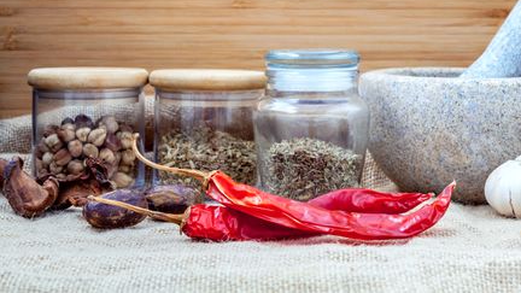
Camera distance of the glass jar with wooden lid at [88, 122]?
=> 0.972 m
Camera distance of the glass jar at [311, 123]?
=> 0.950 m
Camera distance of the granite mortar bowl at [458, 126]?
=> 0.952 m
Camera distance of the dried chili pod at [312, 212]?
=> 0.866 m
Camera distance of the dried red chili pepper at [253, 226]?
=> 0.869 m
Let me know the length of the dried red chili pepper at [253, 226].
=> 0.201 m
